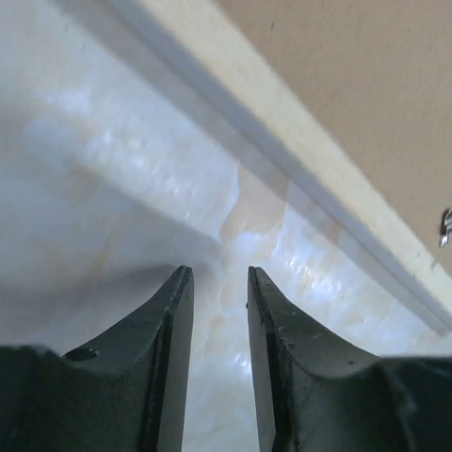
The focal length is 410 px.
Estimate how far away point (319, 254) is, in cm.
19.0
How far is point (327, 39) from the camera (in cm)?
14.0
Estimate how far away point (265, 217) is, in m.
0.166
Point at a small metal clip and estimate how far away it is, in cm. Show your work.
Location: (450, 223)
Edge pixels: (446, 244), (451, 209)
Size in pixels = sqrt((451 - 446)**2 + (244 - 209)**2) = 35 px
Actual size ~ 1.9 cm
Depth = focal length * actual size / size in pixels = 410 * 1.9 / 35 = 22.3 cm
